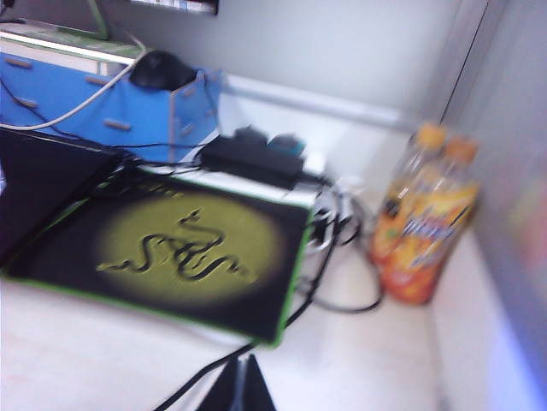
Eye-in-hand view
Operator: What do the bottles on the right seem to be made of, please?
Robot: They seem to be made of clear plastic.
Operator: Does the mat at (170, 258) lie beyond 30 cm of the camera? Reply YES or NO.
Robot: YES
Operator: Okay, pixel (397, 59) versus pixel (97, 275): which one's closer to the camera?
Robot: pixel (97, 275)
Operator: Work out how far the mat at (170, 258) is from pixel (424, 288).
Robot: 31.6 cm
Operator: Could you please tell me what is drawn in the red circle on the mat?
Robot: The circle on the mat is actually yellow, and it has a dark design of intertwined snakes.
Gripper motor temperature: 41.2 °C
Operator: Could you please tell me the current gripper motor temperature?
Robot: The gripper motor temperature is 41.2 °C.
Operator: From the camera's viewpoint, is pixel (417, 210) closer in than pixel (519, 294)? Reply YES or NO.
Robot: NO
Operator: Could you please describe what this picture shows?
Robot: The picture shows a slightly blurry pale desk with a black, green-edged mat, tangled cables, bottles with orange labels on the right, and a blue set of drawers at the back.
